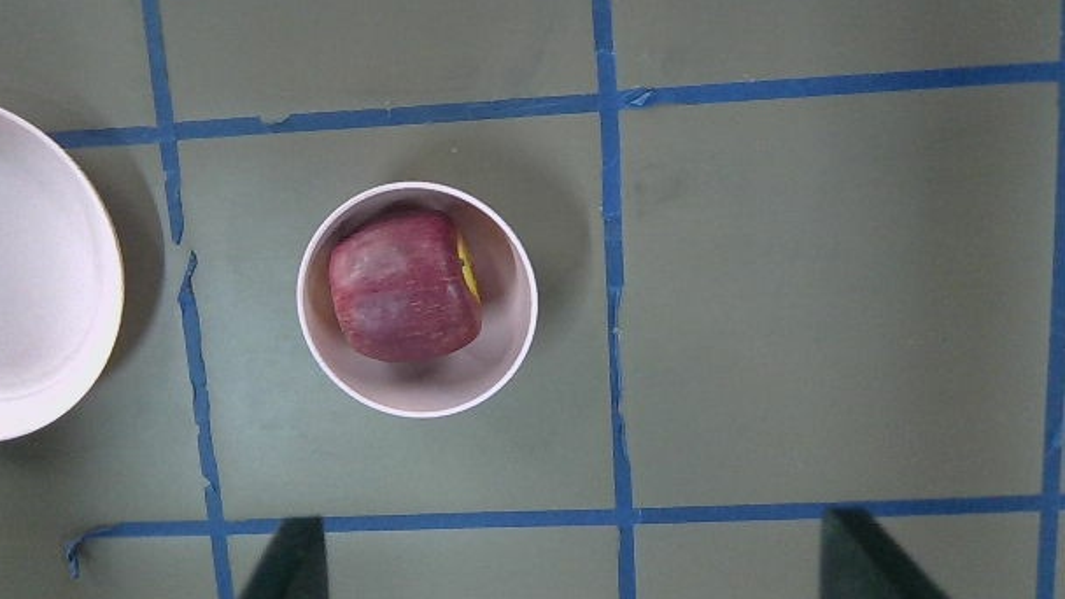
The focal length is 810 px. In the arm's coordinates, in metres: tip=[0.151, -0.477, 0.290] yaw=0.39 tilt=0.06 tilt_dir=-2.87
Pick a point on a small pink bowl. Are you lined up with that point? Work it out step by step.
Small pink bowl: at (440, 386)
Going straight down, the gripper lands at: (566, 291)
Offset right in the image: about -0.067 m
Offset up in the image: about -0.045 m
Image right, in the arm's axes = (cos(yaw), sin(yaw)) = (cos(0.39), sin(0.39)) = (0.925, 0.380)
Image up, in the arm's axes = (-sin(yaw), cos(yaw)) = (-0.380, 0.925)
Move = offset right * image right + offset up * image up = -0.067 * (0.925, 0.380) + (-0.045) * (-0.380, 0.925) = (-0.045, -0.067) m
New position = tip + move = (0.151, -0.477) + (-0.045, -0.067) = (0.106, -0.544) m
Distance to move = sqrt((-0.045)^2 + (-0.067)^2) = 0.081 m
Lined up (within 0.02 m)? 0.081 >= 0.02, so no
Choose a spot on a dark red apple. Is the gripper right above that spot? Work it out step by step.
Dark red apple: at (402, 272)
Going straight down, the gripper lands at: (566, 291)
Offset right in the image: about -0.078 m
Offset up in the image: about 0.021 m
Image right, in the arm's axes = (cos(yaw), sin(yaw)) = (cos(0.39), sin(0.39)) = (0.925, 0.380)
Image up, in the arm's axes = (-sin(yaw), cos(yaw)) = (-0.380, 0.925)
Move = offset right * image right + offset up * image up = -0.078 * (0.925, 0.380) + 0.021 * (-0.380, 0.925) = (-0.080, -0.010) m
New position = tip + move = (0.151, -0.477) + (-0.080, -0.010) = (0.071, -0.487) m
Distance to move = sqrt((-0.080)^2 + (-0.010)^2) = 0.081 m
Lined up (within 0.02 m)? 0.081 >= 0.02, so no
